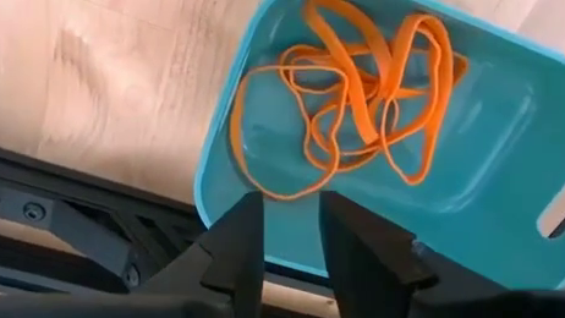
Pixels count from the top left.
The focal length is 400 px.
**The teal basket located at (543, 120): how far above or below the gripper axis, as the wrist camera sees it, in millimeters?**
Up 4 mm

**How much reach is still needed along the approach axis to get level with the teal basket located at (543, 120), in millimeters?**
75 mm

**What's the sideways correction so the jaws line up with the teal basket located at (543, 120), in millimeters?**
Right 122 mm

